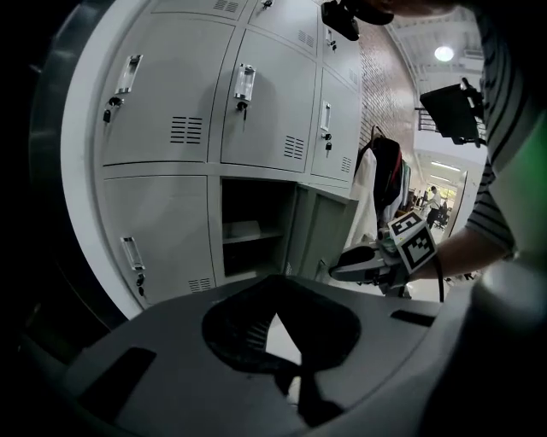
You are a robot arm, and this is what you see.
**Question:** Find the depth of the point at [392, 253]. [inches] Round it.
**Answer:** About 7 inches.

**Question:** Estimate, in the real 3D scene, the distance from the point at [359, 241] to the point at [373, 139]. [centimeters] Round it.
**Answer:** About 92 centimeters.

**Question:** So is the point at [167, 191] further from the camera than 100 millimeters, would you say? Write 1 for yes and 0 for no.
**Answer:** 1

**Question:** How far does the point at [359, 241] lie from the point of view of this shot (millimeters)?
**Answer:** About 904 millimeters.

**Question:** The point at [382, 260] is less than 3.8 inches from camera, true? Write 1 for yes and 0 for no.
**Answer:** 0

